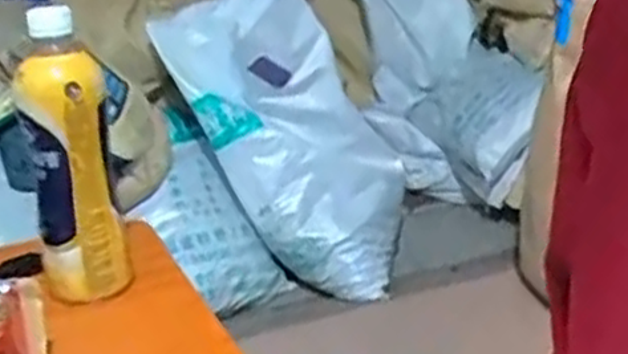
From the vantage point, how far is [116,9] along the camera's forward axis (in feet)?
5.553

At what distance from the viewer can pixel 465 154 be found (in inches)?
84.42

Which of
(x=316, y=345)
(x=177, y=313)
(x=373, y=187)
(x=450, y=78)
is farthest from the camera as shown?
(x=450, y=78)

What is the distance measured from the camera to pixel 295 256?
1.851 metres

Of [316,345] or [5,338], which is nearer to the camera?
[5,338]

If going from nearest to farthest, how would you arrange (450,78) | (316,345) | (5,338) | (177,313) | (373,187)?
(5,338), (177,313), (316,345), (373,187), (450,78)

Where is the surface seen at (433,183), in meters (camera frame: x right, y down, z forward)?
(0.317, 0.018, 2.375)

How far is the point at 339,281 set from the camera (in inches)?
74.20

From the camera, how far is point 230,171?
1.733 meters

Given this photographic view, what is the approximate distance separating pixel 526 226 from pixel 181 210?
696 mm

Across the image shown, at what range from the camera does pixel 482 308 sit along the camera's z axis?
1784 millimetres

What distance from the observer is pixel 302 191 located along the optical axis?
1.860 metres

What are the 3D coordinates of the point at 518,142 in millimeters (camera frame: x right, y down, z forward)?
(481, -81, 2098)

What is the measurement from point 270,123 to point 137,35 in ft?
1.026

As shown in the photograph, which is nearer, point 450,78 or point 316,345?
point 316,345

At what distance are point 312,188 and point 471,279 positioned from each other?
1.237 ft

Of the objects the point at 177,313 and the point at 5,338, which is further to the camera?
the point at 177,313

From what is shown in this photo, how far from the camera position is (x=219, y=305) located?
1.800 metres

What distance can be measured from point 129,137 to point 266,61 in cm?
79.1

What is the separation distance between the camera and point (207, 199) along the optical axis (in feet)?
6.175

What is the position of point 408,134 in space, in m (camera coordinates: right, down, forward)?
(0.237, -0.107, 2.253)

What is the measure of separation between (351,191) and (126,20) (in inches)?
22.91

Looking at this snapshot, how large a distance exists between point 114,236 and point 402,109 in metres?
1.716
